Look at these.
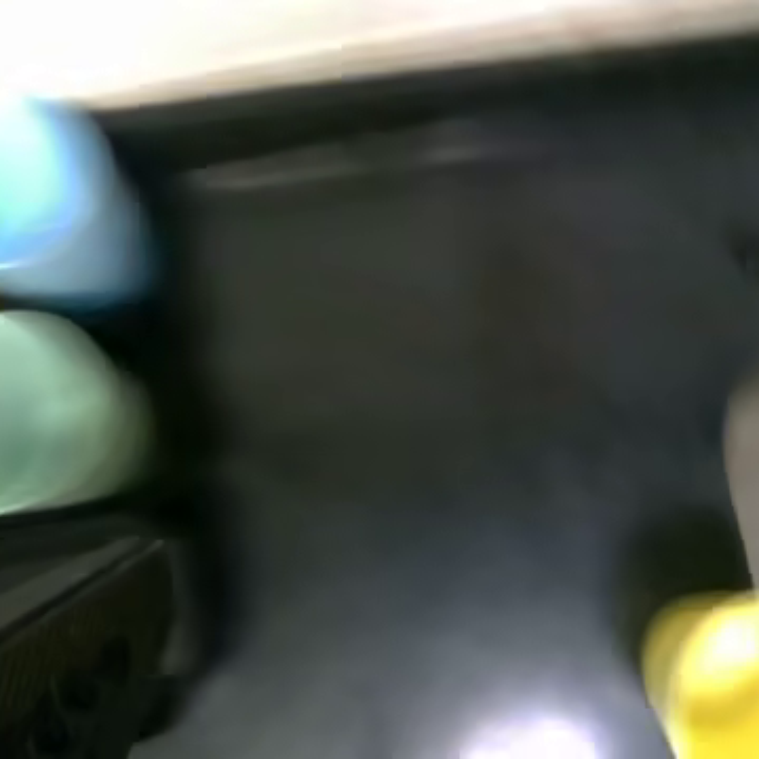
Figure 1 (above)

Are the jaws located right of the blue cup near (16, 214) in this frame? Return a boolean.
true
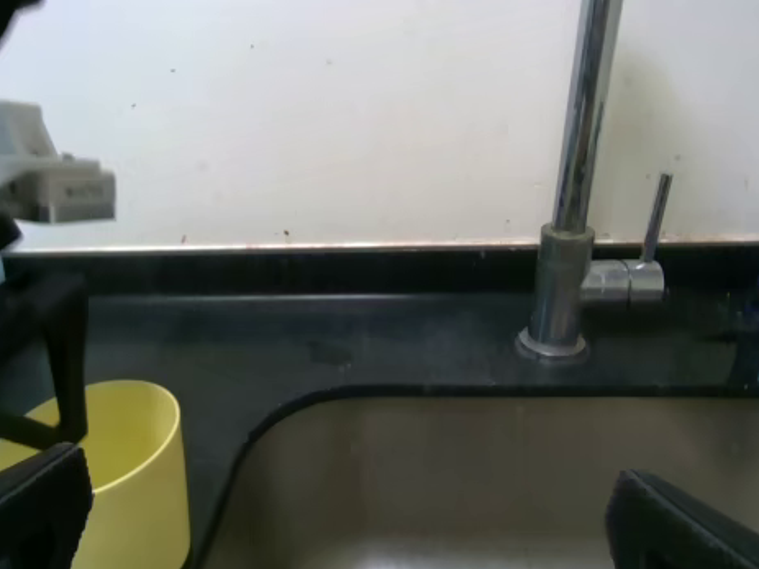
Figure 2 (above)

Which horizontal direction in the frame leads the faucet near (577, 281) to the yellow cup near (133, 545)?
left
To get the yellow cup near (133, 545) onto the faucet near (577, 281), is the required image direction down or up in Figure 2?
up
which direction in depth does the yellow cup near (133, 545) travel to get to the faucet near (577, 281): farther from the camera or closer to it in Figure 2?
farther
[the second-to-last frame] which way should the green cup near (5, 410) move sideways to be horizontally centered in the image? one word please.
right
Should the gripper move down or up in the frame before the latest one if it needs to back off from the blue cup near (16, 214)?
down
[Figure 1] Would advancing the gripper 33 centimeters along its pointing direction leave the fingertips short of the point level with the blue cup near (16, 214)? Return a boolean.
false
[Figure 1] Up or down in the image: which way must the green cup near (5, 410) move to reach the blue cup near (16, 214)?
up
